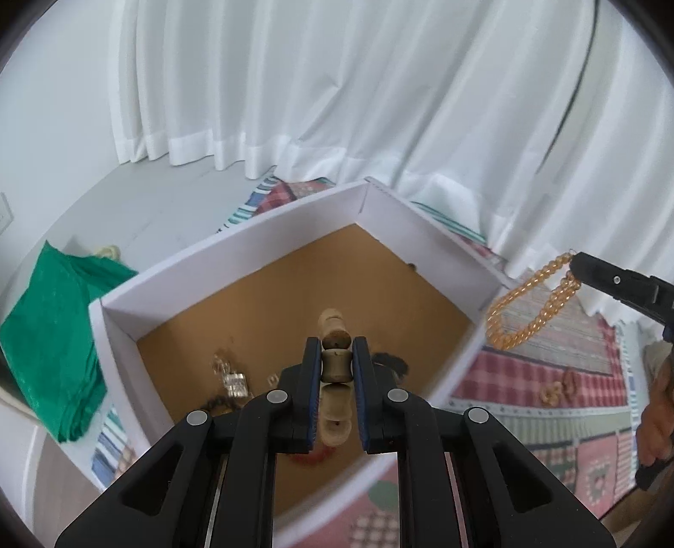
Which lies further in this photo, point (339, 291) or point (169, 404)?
point (339, 291)

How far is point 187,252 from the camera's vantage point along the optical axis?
0.276m

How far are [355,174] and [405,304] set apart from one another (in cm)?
31.1

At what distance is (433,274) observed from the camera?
1.407 ft

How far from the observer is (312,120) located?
1.516 feet

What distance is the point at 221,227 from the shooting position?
468 mm

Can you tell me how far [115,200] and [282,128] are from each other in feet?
1.536

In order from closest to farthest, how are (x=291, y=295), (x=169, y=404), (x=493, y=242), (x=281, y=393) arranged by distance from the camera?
(x=281, y=393), (x=169, y=404), (x=291, y=295), (x=493, y=242)

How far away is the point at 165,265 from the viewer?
0.259 metres

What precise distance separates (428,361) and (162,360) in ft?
1.198

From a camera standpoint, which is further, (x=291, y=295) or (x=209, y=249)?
(x=291, y=295)

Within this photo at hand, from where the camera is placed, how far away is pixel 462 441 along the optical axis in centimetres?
6.0

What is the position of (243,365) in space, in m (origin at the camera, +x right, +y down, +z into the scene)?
(-0.115, 0.113, 0.297)

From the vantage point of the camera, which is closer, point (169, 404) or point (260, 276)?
point (169, 404)

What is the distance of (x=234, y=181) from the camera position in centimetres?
57.2

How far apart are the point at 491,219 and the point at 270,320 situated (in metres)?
0.513

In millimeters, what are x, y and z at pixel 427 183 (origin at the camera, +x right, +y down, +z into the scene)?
(211, -210, 560)

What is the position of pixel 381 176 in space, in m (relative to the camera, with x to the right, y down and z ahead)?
(0.102, -0.222, 0.560)

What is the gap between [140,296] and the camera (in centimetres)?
24.8

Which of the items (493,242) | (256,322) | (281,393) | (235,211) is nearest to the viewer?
(281,393)

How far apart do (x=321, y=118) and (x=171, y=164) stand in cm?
46.3

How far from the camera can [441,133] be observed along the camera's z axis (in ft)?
1.437

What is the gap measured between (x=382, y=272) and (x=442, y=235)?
0.386ft
